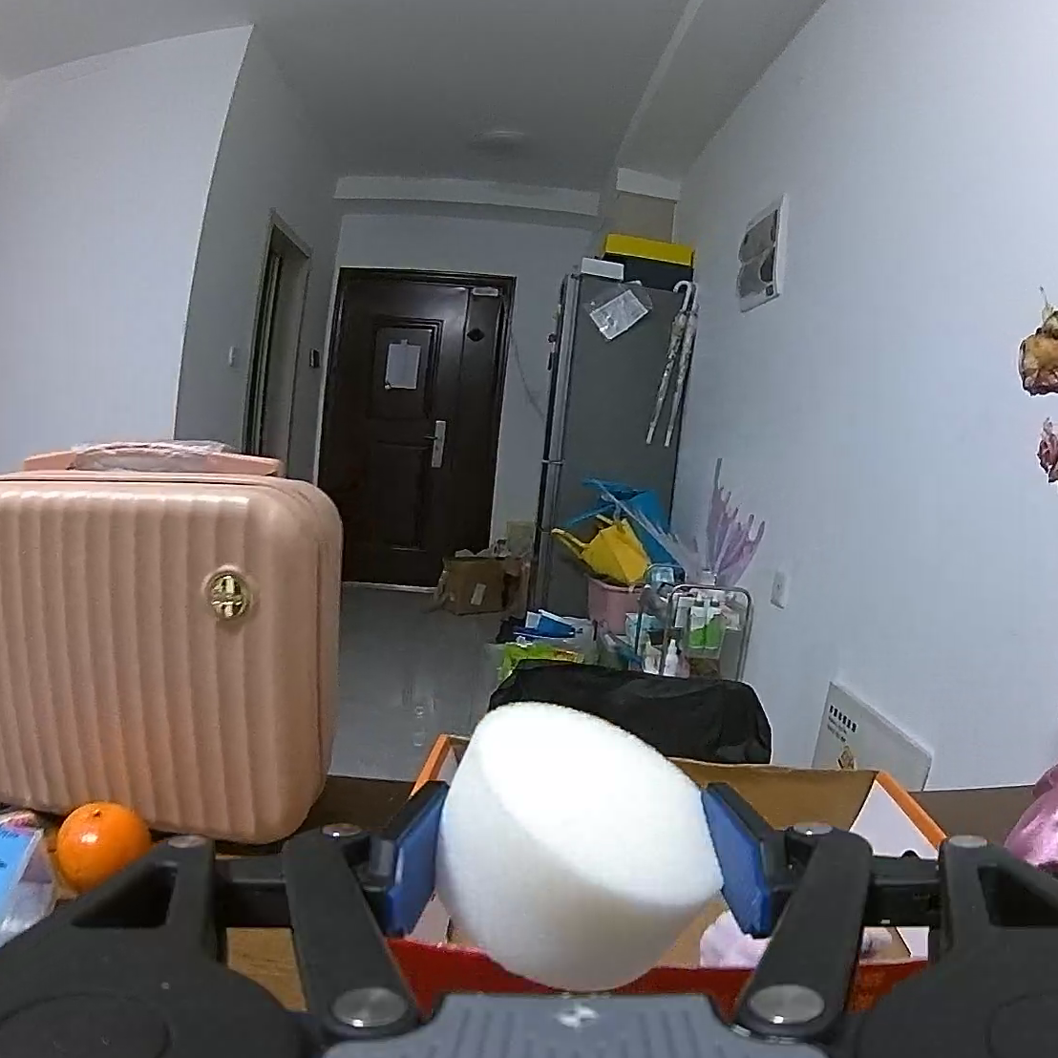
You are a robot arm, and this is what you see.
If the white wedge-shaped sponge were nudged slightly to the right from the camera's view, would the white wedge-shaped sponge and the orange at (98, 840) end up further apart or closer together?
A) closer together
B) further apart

B

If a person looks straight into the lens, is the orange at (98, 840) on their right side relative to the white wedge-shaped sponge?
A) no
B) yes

B

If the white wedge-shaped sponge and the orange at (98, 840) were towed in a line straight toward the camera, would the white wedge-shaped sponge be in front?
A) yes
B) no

A

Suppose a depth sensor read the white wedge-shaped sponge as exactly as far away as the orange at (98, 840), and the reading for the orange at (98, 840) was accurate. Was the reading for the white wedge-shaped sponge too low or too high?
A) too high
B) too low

A

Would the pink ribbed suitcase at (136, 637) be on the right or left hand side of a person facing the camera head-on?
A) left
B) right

B

